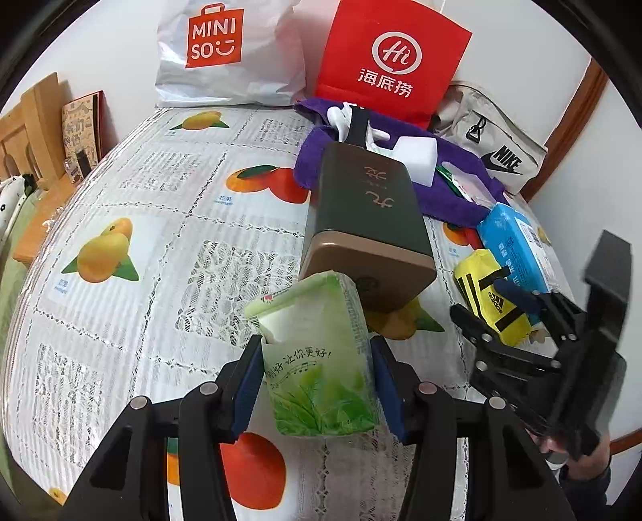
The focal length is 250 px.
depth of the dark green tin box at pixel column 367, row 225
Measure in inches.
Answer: That's 5.4 inches.
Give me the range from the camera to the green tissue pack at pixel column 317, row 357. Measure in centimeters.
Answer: Somewhere near 10.0 centimeters.
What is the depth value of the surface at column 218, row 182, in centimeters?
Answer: Depth: 21.3 centimeters.
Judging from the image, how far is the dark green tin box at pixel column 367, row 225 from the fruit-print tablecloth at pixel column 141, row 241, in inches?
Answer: approx 6.8 inches
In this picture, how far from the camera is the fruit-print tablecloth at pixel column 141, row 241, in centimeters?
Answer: About 16.0 centimeters.
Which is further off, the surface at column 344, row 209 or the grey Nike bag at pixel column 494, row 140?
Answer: The grey Nike bag at pixel column 494, row 140 is the farther one.
